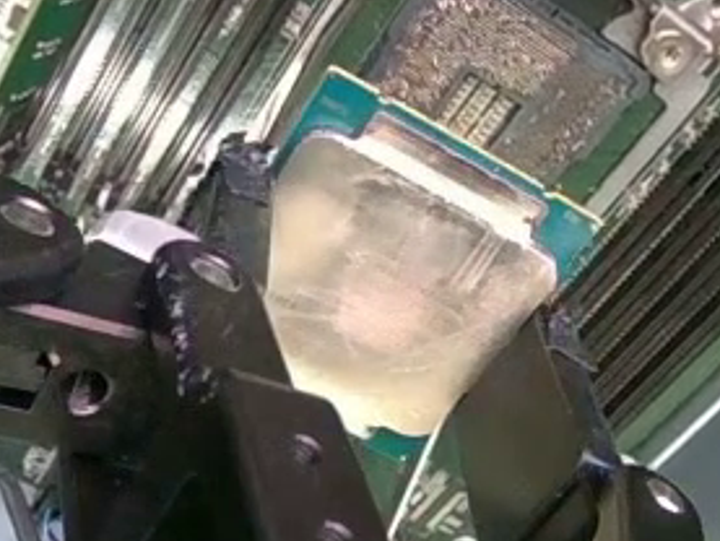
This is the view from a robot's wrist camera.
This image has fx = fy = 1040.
closer: the spot at pixel (x=591, y=27) or the cpu at (x=409, y=261): cpu at (x=409, y=261)
Euclidean the spot at pixel (x=409, y=329)–the spot at pixel (x=341, y=222) (centimetres): 2
the spot at pixel (x=411, y=505) to the spot at pixel (x=645, y=513) dist (centimetres): 16
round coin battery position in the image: can't see any round coin battery
